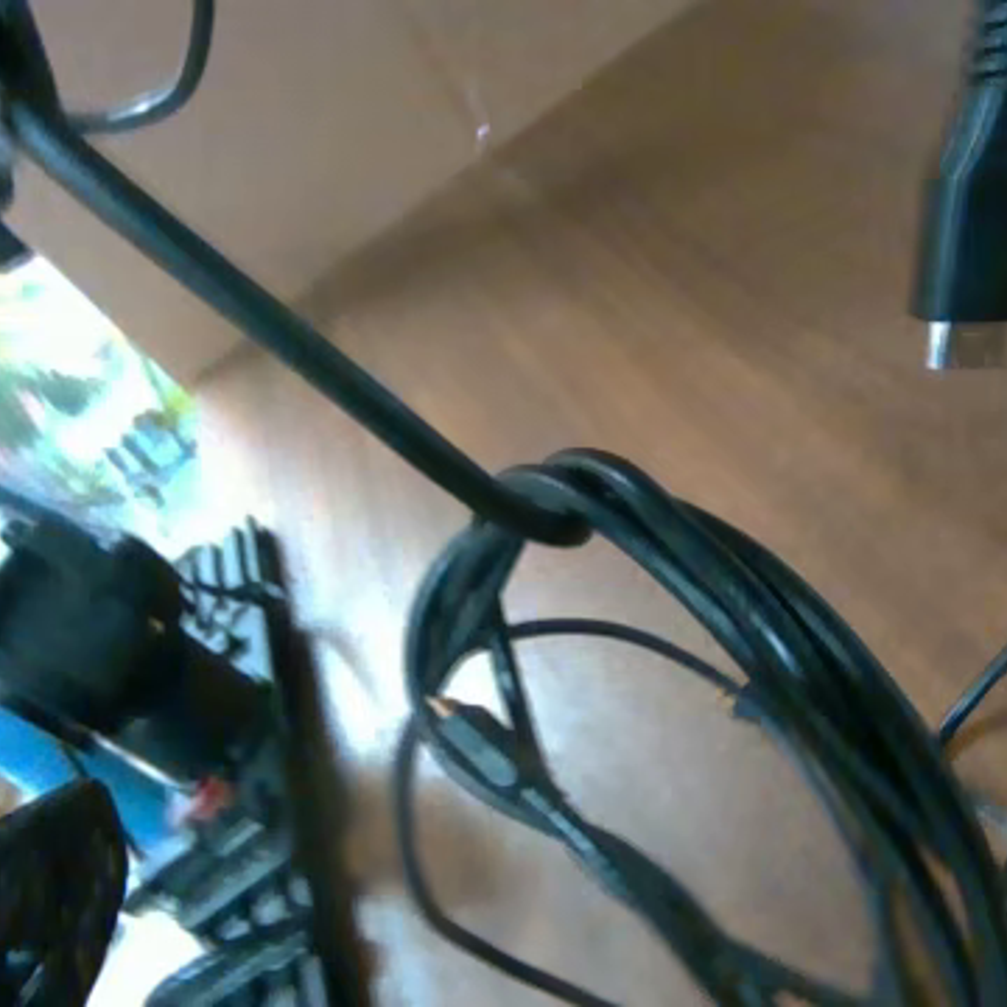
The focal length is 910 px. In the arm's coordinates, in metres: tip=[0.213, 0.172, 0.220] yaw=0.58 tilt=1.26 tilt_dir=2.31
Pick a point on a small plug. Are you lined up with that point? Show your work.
Small plug: pixel (988, 194)
Where the gripper would land if it went straight down: below the picture
Gap right in the picture ≈ 0.062 m
Gap up in the picture ≈ 0.054 m
Picture right, in the arm's axes = (cos(yaw), sin(yaw)) = (cos(0.58), sin(0.58)) = (0.836, 0.548)
Picture up, in the arm's axes = (-sin(yaw), cos(yaw)) = (-0.548, 0.836)
Move = gap right × picture right + gap up × picture up = 0.062 × (0.836, 0.548) + 0.054 × (-0.548, 0.836) = (0.022, 0.079) m
Target = tip + move = (0.213, 0.172) + (0.022, 0.079) = (0.235, 0.251) m
Distance to move = √(0.022² + 0.079²) = 0.082 m
Lined up (within 0.02 m)? 0.082 ≥ 0.02, so no
